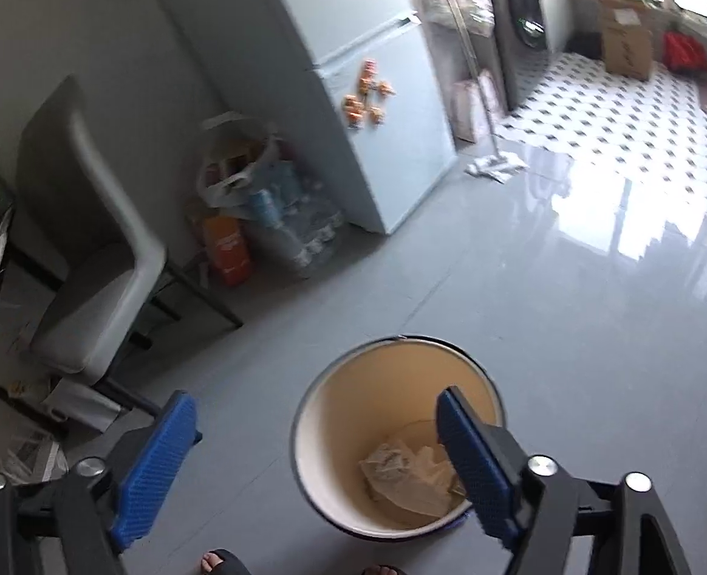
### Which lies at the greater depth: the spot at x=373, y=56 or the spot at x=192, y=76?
The spot at x=192, y=76

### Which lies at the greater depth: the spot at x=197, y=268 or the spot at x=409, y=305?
The spot at x=197, y=268

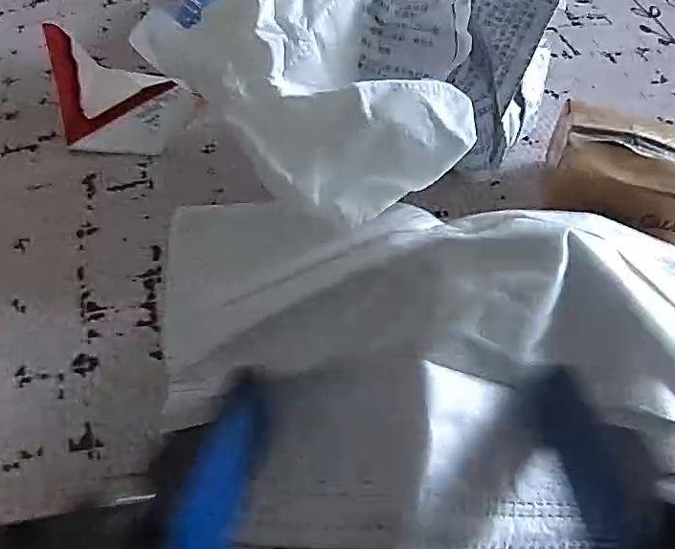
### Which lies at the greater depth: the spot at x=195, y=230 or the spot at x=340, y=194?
The spot at x=195, y=230

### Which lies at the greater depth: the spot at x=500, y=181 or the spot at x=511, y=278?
The spot at x=500, y=181

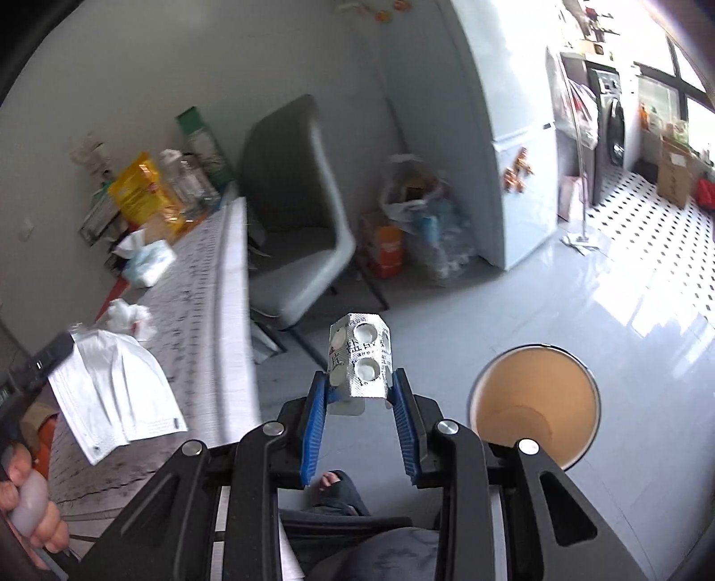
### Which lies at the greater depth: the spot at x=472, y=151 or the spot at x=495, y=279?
The spot at x=495, y=279

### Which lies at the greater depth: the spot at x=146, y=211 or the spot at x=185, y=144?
The spot at x=185, y=144

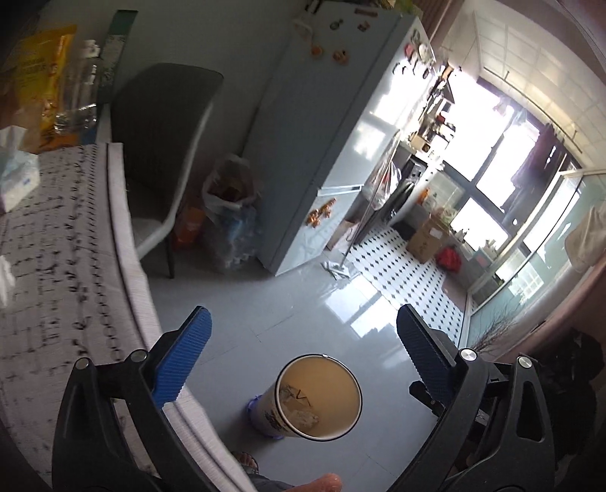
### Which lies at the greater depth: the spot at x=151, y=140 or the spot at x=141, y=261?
The spot at x=141, y=261

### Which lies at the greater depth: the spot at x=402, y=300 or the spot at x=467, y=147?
The spot at x=467, y=147

